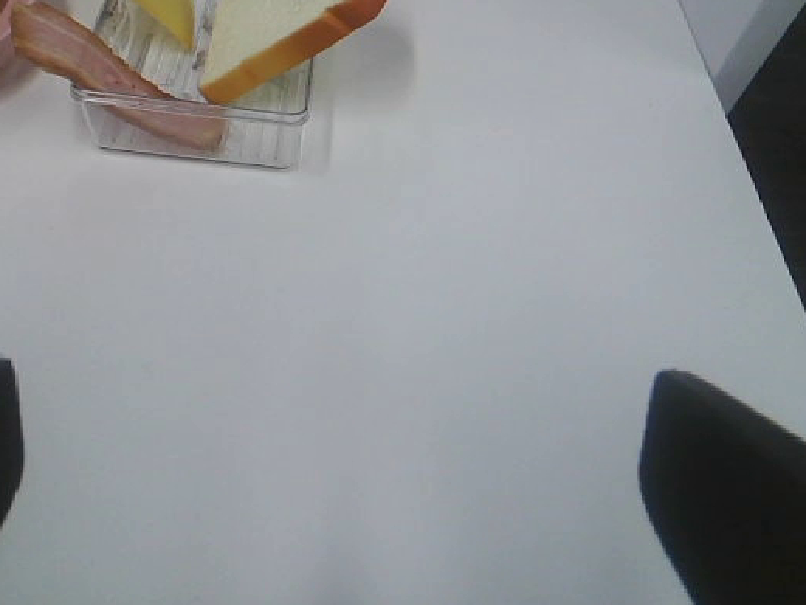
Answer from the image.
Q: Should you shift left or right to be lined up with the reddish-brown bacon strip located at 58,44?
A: Left
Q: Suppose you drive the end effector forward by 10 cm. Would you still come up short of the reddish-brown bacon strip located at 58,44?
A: Yep
